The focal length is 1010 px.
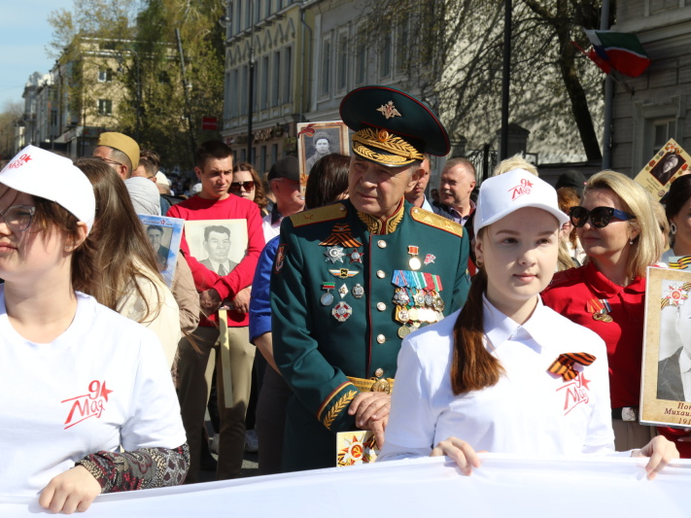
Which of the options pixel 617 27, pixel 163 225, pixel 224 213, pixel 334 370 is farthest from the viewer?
pixel 617 27

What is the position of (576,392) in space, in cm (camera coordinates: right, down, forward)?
(64, 37, 279)

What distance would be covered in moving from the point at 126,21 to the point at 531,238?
178 feet

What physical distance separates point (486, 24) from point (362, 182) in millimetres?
21138

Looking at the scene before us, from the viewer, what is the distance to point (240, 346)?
23.9 feet

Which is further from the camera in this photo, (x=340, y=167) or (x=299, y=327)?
(x=340, y=167)

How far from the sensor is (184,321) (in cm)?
526

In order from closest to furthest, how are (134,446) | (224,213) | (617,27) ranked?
(134,446)
(224,213)
(617,27)

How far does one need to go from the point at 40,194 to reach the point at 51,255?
6.6 inches

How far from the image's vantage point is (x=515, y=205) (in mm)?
2731

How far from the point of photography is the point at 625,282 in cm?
417

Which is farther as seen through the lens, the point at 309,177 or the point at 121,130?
the point at 121,130

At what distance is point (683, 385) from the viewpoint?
3720 mm

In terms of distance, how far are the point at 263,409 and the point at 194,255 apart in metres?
2.26

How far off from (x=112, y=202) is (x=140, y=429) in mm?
1290

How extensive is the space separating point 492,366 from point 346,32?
39.3m

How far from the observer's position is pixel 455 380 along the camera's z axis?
106 inches

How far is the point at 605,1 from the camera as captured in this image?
807 inches

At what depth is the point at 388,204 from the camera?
3941mm

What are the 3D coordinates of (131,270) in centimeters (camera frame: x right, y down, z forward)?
(-78, 4, 371)

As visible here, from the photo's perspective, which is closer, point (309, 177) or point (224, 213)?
point (309, 177)

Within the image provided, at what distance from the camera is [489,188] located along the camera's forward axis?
2849mm

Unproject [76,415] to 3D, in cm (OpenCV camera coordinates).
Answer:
(-68, 39, 255)
